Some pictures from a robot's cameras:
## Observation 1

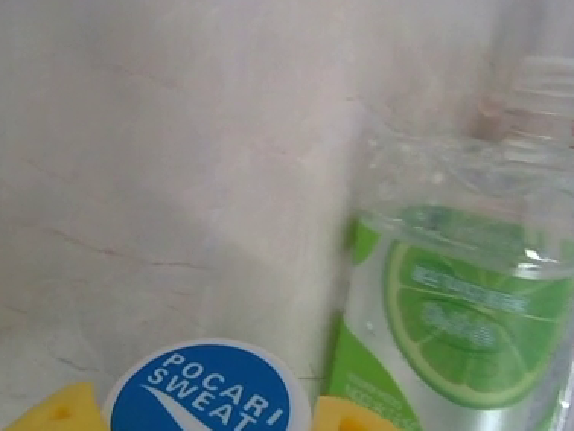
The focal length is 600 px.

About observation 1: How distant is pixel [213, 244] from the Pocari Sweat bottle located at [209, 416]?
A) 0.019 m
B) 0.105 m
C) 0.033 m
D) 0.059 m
D
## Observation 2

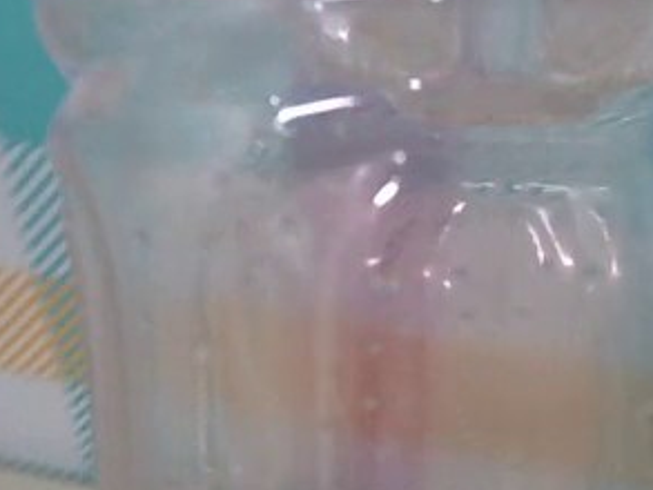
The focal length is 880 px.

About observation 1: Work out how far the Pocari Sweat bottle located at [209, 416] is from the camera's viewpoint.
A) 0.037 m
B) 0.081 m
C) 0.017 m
B
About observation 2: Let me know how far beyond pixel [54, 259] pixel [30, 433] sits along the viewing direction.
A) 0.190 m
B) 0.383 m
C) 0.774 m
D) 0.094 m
D
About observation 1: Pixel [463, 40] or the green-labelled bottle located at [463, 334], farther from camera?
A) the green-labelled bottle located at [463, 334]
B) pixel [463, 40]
B
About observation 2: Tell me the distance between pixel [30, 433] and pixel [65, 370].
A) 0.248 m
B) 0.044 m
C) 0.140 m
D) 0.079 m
D
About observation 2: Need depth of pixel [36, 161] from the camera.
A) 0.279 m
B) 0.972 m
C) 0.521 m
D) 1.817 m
C
